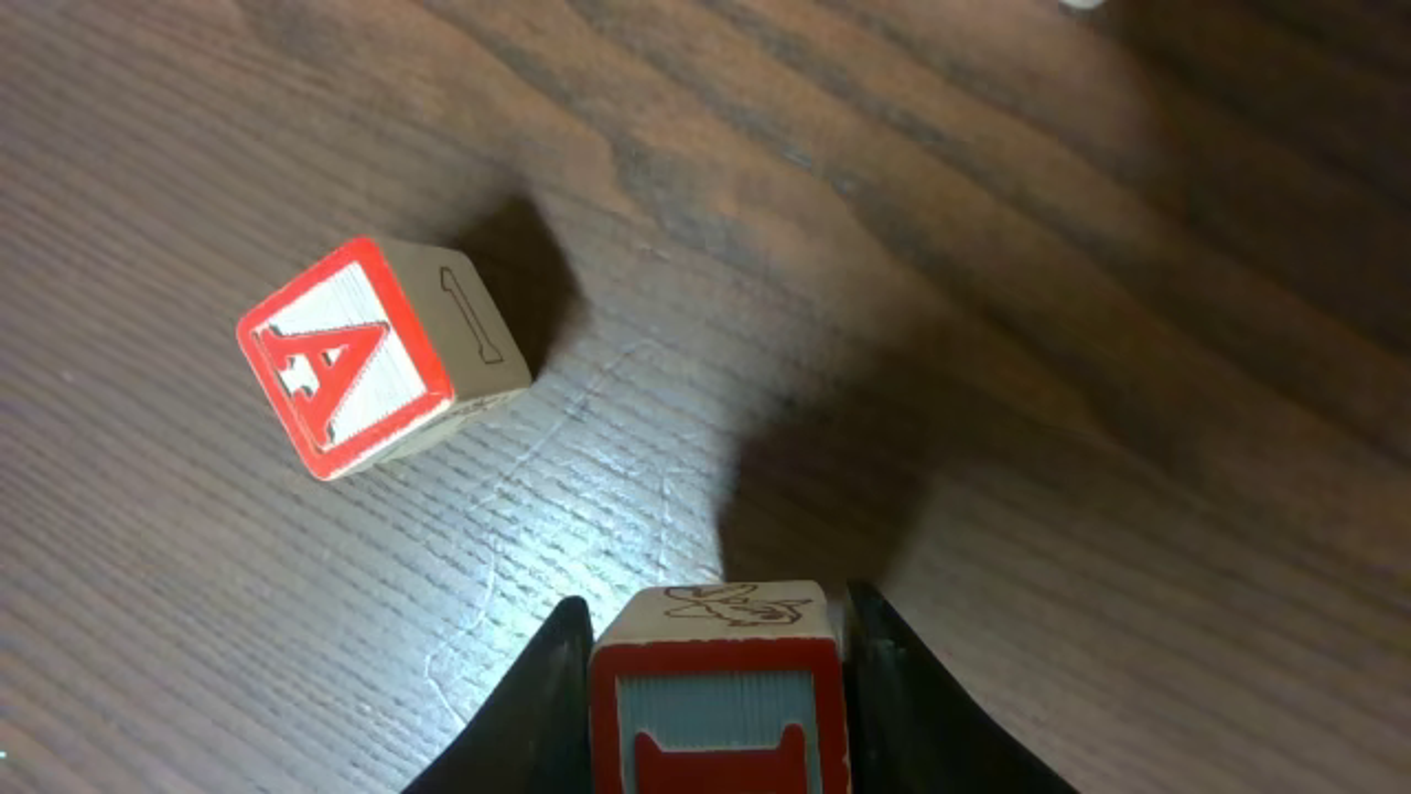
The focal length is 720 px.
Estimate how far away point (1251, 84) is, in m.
0.111
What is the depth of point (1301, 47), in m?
0.109
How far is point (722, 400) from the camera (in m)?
0.129
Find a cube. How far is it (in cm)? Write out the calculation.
Location: (380, 349)
Endpoints: (274, 406), (483, 291)
Size in the image = √((483 − 274)² + (406 − 291)²) = 239 px
Physical size ≈ 3.8 cm
Distance from the camera = focal length × physical size / size in the image = 720 × 3.8 / 239 = 11.4 cm
